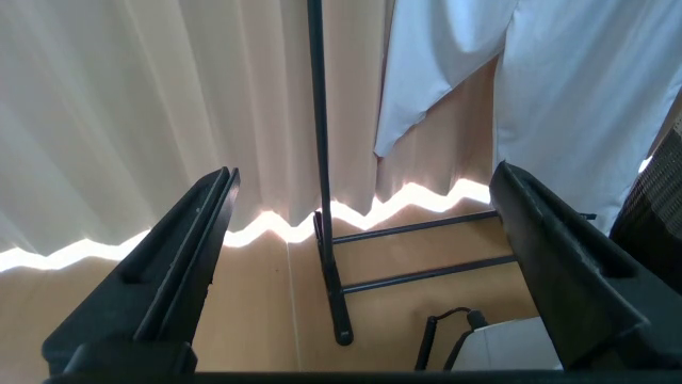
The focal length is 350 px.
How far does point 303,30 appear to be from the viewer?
0.684m

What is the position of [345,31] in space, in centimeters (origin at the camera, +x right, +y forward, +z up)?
(2.0, 71.6, 33.2)

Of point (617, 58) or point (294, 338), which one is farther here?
point (294, 338)

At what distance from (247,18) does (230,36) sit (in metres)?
0.048

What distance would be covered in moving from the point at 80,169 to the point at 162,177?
0.175 meters

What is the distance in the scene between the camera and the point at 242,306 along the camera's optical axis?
83.4cm

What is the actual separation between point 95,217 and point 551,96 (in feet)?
3.562

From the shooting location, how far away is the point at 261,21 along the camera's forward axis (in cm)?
65.9

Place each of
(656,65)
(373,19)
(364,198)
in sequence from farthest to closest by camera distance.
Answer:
(364,198), (373,19), (656,65)

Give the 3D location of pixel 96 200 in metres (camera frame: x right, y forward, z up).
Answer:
(-0.603, 0.869, -0.020)

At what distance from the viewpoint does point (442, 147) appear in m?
0.958

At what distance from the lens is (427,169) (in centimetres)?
101.1

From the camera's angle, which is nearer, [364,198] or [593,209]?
[593,209]

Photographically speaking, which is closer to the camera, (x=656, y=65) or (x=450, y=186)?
(x=656, y=65)

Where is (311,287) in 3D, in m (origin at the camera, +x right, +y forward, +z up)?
(-0.061, 0.864, -0.237)

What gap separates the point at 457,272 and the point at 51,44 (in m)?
0.987

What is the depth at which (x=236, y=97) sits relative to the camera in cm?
74.6

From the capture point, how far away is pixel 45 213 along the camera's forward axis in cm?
87.4

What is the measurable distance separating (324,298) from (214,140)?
461mm

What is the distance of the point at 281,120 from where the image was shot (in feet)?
2.664

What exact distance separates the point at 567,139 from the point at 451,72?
0.256m

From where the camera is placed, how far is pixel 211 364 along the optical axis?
738mm

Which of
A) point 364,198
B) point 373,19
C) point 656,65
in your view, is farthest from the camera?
point 364,198
